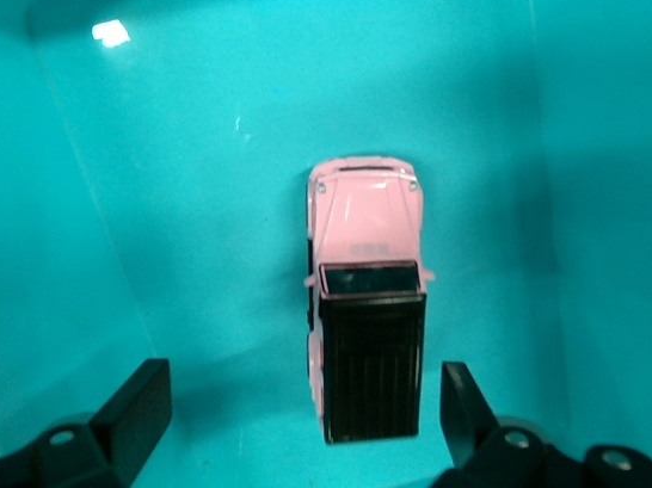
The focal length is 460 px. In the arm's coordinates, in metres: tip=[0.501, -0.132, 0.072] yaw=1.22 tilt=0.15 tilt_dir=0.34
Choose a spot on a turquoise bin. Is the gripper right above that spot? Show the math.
Turquoise bin: pixel (161, 69)
Where the gripper would land: (304, 299)
Offset right in the picture ~ -0.059 m
Offset up in the picture ~ 0.107 m
Picture right, in the arm's axes = (cos(yaw), sin(yaw)) = (cos(1.22), sin(1.22)) = (0.344, 0.939)
Picture up, in the arm's axes = (-sin(yaw), cos(yaw)) = (-0.939, 0.344)
Move = offset right * picture right + offset up * picture up = -0.059 * (0.344, 0.939) + 0.107 * (-0.939, 0.344) = (-0.121, -0.019) m
Target = tip + move = (0.501, -0.132) + (-0.121, -0.019) = (0.380, -0.151) m
Distance to move = sqrt((-0.121)**2 + (-0.019)**2) = 0.122 m
Lined up (within 0.02 m)? 0.122 >= 0.02, so no
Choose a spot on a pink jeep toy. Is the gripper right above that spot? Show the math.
Pink jeep toy: pixel (366, 282)
Where the gripper would land: (304, 299)
Offset right in the picture ~ 0.025 m
Offset up in the picture ~ 0.018 m
Picture right, in the arm's axes = (cos(yaw), sin(yaw)) = (cos(1.22), sin(1.22)) = (0.344, 0.939)
Picture up, in the arm's axes = (-sin(yaw), cos(yaw)) = (-0.939, 0.344)
Move = offset right * picture right + offset up * picture up = 0.025 * (0.344, 0.939) + 0.018 * (-0.939, 0.344) = (-0.008, 0.030) m
Target = tip + move = (0.501, -0.132) + (-0.008, 0.030) = (0.493, -0.102) m
Distance to move = sqrt((-0.008)**2 + 0.030**2) = 0.031 m
Lined up (within 0.02 m)? 0.031 >= 0.02, so no
